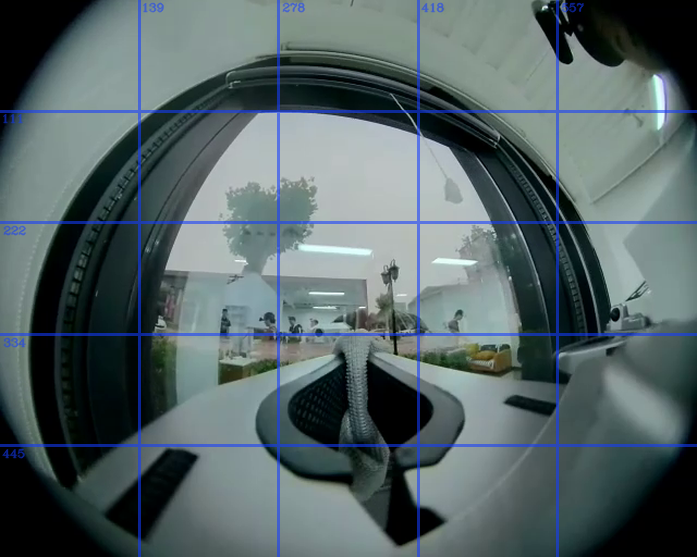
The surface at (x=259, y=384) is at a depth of 65 millimetres.
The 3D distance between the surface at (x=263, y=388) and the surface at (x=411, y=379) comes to 72 millimetres.
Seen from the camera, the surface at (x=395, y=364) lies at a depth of 88 millimetres.
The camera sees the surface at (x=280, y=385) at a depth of 67 millimetres.
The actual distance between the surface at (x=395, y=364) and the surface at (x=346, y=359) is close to 30 millimetres.
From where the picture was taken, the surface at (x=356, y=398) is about 88 millimetres away.
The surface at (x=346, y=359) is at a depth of 97 millimetres.
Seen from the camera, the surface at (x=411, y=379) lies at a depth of 72 millimetres.
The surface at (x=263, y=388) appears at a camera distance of 62 millimetres.
